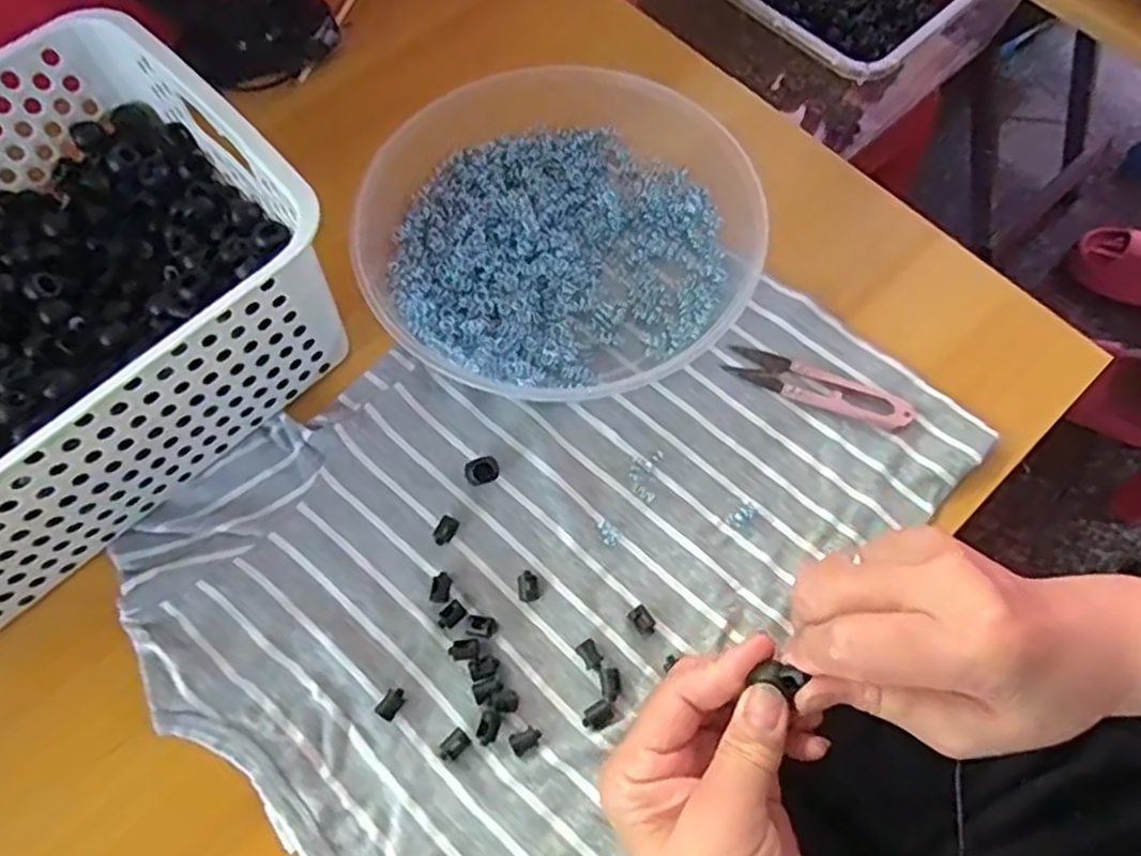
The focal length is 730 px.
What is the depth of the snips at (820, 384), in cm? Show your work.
Edges: (730, 350), (914, 411)
Actual size ≈ 10.8 cm
Size in the image = √((914 - 730)² + (411 - 350)²) = 194 px
Depth = focal length · actual size / size in the image = 730 · 10.8 / 194 = 40.6 cm
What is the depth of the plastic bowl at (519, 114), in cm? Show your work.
Edges: (350, 232), (768, 232)
Actual size ≈ 24.3 cm
Size in the image = 768 - 350 = 418 px
Depth = focal length · actual size / size in the image = 730 · 24.3 / 418 = 42.4 cm
